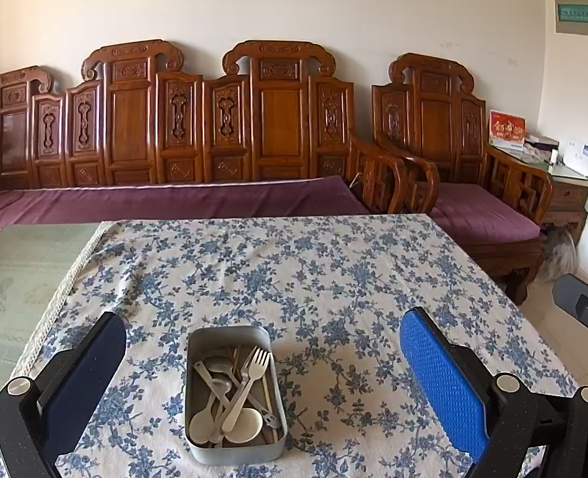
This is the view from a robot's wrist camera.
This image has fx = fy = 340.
In this image, is the spot at pixel (270, 171) over 730 millimetres away from the camera? True or false?
true
In this image, is the spot at pixel (332, 95) over 740 millimetres away from the camera? True or false?
true
In this image, is the spot at pixel (189, 33) over 2000 millimetres away from the camera? True or false?
false
In this image, is the spot at pixel (199, 305) over 400 millimetres away from the camera? True or false?
true
In this image, is the spot at pixel (484, 256) over 2700 millimetres away from the camera? True or false?
false
In this image, is the spot at pixel (218, 468) over 200 millimetres away from the camera? True or false?
true
Can you tell how far the spot at pixel (378, 300) is from the camera, in mm?
675 millimetres
